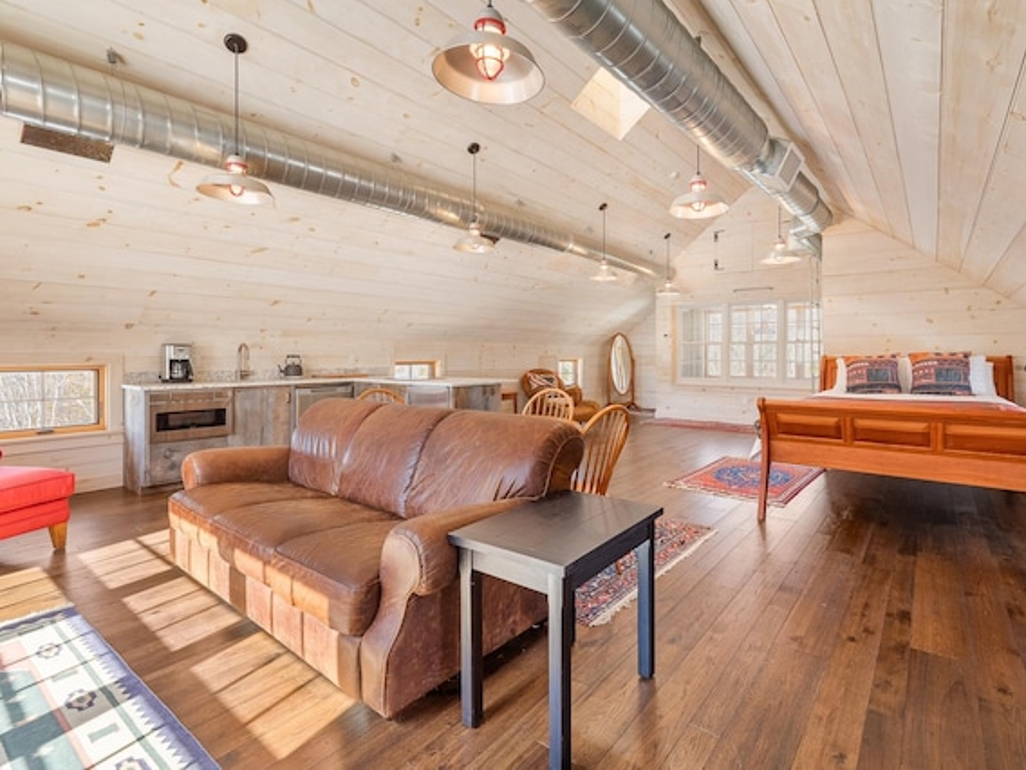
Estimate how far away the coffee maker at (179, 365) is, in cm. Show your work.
Endpoints: (177, 343), (177, 382)
Actual size ≈ 35.1 cm
Size in pixels = 382 − 343 = 39 px
Focal length ≈ 530 px
Distance = focal length × actual size / size in pixels = 530 × 35.1 / 39 = 477.0 cm
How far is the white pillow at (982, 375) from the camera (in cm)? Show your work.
Endpoints: (978, 355), (983, 396)
Actual size ≈ 37.1 cm
Size in pixels = √((983 − 978)² + (396 − 355)²) = 41 px
Distance = focal length × actual size / size in pixels = 530 × 37.1 / 41 = 479.6 cm
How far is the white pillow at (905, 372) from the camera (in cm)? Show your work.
Endpoints: (904, 355), (908, 394)
Actual size ≈ 37.1 cm
Size in pixels = √((908 − 904)² + (394 − 355)²) = 39 px
Distance = focal length × actual size / size in pixels = 530 × 37.1 / 39 = 504.2 cm
